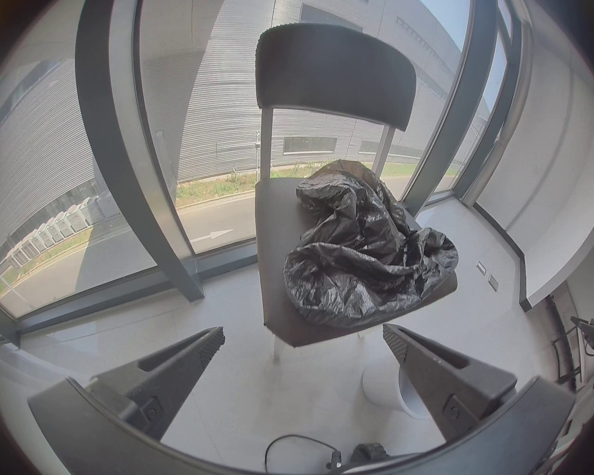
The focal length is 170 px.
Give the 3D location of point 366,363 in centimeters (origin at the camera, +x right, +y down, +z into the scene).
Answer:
(25.6, 45.9, 50.2)

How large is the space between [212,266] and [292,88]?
634 mm

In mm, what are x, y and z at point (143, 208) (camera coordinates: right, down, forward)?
(-316, -64, 276)

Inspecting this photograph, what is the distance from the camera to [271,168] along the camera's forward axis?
16.83 inches

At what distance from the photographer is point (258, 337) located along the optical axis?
0.53 meters

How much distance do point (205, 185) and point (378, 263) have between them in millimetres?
520

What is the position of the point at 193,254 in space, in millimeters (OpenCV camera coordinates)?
(-423, 69, 631)

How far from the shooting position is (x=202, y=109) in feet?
1.09

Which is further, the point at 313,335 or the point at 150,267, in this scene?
the point at 150,267

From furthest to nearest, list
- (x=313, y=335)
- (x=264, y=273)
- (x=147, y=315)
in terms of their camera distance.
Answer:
1. (x=147, y=315)
2. (x=264, y=273)
3. (x=313, y=335)

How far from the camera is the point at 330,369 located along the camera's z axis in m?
0.48

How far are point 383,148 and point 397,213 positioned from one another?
0.929 ft

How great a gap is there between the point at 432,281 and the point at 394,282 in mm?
61

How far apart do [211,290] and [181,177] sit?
437 mm

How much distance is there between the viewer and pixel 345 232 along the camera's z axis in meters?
0.23

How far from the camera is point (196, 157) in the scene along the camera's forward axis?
0.41 meters

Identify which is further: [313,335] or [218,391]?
[218,391]

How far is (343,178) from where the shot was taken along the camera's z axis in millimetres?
271

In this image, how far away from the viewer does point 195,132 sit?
36.5cm

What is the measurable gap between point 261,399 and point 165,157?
758mm

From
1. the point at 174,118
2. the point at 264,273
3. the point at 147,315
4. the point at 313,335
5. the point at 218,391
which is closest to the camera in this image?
the point at 313,335

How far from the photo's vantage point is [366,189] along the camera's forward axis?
25.2 cm

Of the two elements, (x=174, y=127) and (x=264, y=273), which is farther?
(x=174, y=127)
